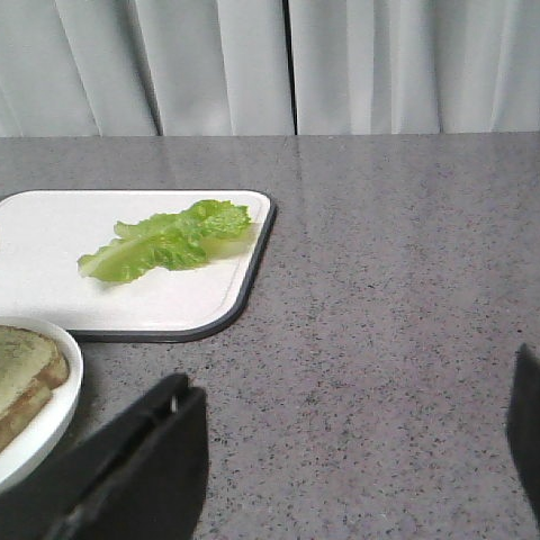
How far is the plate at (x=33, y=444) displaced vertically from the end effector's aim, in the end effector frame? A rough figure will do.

Down: 15 centimeters.

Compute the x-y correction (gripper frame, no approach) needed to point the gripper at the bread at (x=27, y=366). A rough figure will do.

Left: 21 centimeters / down: 13 centimeters.

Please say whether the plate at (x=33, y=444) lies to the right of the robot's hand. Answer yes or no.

No.

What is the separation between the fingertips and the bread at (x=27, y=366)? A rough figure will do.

~33 centimeters.

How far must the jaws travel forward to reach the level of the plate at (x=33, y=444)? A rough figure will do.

~18 centimeters.

